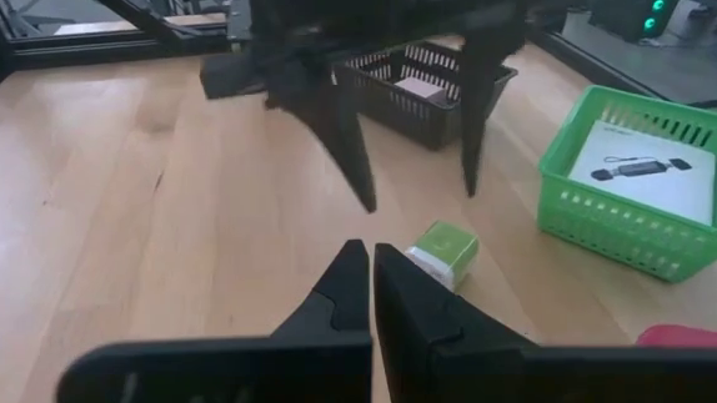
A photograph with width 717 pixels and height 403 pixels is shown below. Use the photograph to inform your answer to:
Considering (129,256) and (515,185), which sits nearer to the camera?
(129,256)

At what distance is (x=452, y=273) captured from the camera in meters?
0.24

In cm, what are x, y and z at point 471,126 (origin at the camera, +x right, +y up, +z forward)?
(5.3, 3.5, 19.3)

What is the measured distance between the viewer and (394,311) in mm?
84

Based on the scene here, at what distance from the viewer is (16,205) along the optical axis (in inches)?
12.37

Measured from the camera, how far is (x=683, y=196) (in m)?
0.28

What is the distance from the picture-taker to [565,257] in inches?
11.29

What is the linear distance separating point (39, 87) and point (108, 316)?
391 mm

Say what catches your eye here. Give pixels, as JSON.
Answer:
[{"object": "dark mesh basket", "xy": [425, 94]}]

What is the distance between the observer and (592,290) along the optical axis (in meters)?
0.27

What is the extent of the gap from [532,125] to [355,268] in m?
0.39

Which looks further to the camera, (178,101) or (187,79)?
(187,79)

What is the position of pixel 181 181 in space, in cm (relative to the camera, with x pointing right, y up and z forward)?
(-15.1, 1.7, 34.1)

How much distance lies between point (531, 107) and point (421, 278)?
0.42 metres

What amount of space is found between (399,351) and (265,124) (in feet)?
1.19

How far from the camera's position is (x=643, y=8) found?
9.765ft

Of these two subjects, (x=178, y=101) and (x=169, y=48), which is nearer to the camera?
(x=178, y=101)

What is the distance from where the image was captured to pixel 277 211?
0.32 m
